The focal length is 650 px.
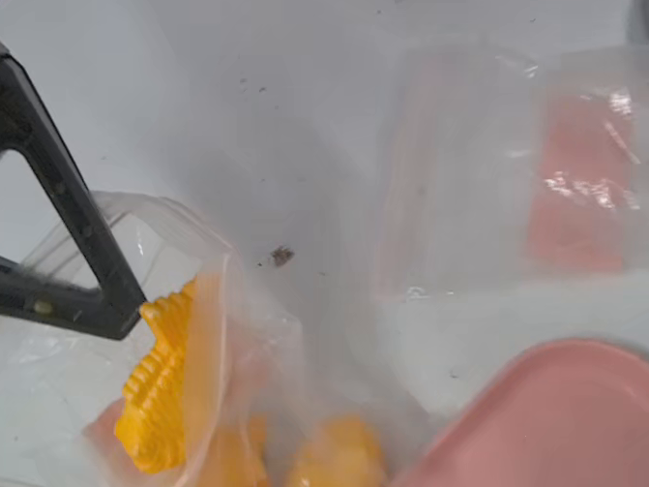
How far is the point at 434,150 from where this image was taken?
33.9 cm

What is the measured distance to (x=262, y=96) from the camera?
38.6 centimetres

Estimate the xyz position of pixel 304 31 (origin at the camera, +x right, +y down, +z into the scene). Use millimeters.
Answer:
(-15, -122, 408)

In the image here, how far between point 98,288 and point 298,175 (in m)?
0.180

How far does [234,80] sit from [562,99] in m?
0.179

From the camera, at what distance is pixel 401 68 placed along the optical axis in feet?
1.237

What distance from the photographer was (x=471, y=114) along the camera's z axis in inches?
13.54

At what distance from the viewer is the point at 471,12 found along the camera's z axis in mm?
393

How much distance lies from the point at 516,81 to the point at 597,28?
5.9 cm

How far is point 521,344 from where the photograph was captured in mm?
284

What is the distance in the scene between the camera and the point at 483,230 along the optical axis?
0.312 metres

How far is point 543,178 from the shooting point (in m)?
0.318

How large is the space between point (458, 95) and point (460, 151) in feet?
0.108

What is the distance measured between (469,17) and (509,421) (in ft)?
0.743

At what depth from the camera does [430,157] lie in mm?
338

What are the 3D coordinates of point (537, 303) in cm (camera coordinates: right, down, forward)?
(8.6, 2.4, 29.1)

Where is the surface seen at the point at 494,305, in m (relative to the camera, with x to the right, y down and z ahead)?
(0.070, 0.025, 0.294)

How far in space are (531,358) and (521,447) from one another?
0.032 m
